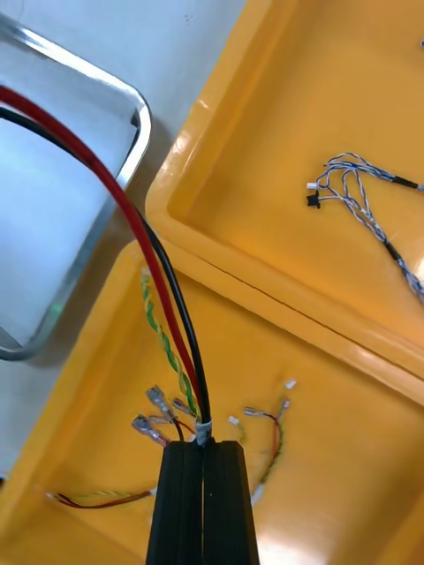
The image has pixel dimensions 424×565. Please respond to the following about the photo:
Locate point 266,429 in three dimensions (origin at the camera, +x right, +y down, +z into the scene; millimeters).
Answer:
(56, 133, 312)

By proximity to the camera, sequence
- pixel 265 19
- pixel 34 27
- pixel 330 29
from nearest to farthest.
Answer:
pixel 265 19 → pixel 330 29 → pixel 34 27

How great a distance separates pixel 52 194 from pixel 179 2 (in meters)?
0.201

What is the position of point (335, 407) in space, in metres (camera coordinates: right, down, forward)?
(0.115, 0.111, 0.306)

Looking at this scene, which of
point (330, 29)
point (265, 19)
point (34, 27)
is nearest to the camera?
point (265, 19)

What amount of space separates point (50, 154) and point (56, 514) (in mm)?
338

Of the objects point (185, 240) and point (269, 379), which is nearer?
point (185, 240)

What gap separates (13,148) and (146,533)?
0.382 meters

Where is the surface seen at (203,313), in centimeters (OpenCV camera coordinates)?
(-0.1, 2.8, 31.1)

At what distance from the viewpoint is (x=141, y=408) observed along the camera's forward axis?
322 millimetres

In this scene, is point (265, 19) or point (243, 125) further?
point (243, 125)

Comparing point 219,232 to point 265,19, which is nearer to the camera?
point 265,19

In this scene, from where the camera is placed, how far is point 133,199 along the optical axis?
0.314 metres

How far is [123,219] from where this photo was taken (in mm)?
314

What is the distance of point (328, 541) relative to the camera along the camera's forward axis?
1.033 ft

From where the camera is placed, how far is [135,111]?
297 mm

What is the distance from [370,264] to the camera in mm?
295

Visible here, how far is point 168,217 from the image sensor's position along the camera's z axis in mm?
244

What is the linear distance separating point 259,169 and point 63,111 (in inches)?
7.17

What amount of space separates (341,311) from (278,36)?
0.233 meters

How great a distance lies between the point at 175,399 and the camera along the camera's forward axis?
1.041ft

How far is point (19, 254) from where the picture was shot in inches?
12.53

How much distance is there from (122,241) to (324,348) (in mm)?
194
